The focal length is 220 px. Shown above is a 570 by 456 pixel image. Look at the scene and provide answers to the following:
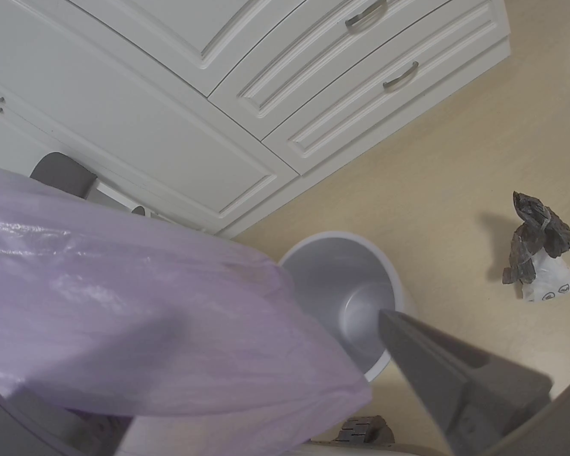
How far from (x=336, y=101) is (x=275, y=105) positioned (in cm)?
15.6

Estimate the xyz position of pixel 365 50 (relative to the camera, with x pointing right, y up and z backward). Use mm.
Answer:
(187, 392, -393)

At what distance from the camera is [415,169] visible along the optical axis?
52.1 cm

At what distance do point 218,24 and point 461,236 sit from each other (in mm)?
663

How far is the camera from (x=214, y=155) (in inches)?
23.48

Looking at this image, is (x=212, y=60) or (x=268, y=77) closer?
(x=212, y=60)

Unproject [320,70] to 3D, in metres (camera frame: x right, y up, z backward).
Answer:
(0.084, 0.353, -0.430)

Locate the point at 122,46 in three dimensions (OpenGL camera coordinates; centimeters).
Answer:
(-35.2, 38.1, -31.2)

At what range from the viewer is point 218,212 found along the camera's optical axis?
2.654ft

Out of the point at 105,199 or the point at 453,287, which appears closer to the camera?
the point at 453,287

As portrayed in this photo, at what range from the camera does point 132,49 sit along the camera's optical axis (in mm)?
323

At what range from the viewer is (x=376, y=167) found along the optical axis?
0.607 m

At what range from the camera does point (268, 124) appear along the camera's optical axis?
0.537 meters

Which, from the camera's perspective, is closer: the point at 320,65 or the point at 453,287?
the point at 453,287

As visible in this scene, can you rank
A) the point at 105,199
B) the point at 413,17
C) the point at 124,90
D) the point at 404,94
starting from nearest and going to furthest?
the point at 413,17 → the point at 124,90 → the point at 404,94 → the point at 105,199

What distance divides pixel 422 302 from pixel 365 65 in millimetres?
537

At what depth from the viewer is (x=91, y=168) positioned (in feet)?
1.825

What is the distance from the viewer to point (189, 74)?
1.315 feet

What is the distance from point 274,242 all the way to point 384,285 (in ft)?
1.394

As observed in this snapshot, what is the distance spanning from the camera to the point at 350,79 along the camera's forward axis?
45.1cm

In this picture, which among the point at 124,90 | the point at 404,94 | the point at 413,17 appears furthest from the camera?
the point at 404,94

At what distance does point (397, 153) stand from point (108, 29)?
78.5 cm

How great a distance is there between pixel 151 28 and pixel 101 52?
0.136 m
